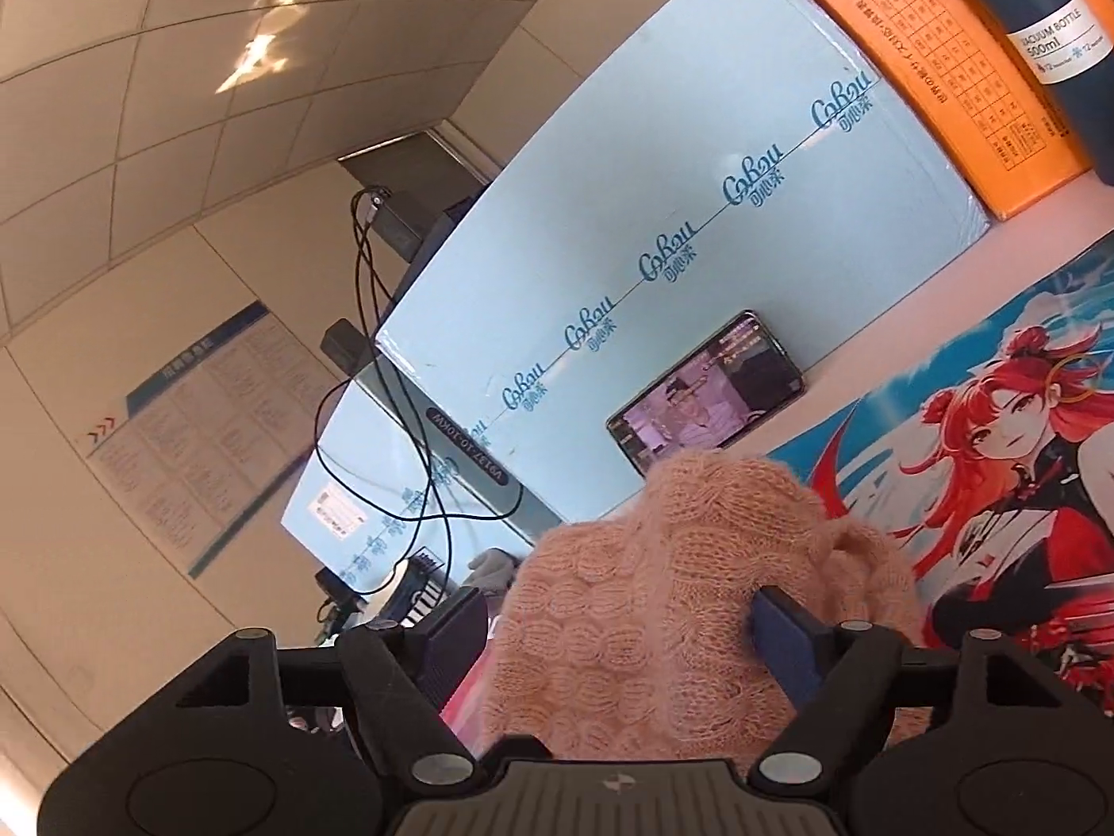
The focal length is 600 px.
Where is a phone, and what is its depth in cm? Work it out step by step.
Location: (743, 376)
Edges: (676, 364), (733, 440)
Span in the image = sqrt((733 - 676)**2 + (440 - 364)**2) = 95 px
Actual span ~ 7.6 cm
Depth = focal length * actual span / span in the image = 600 * 7.6 / 95 = 48.0 cm
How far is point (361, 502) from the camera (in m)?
0.741
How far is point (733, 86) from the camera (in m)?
0.354
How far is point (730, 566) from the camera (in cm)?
13.7
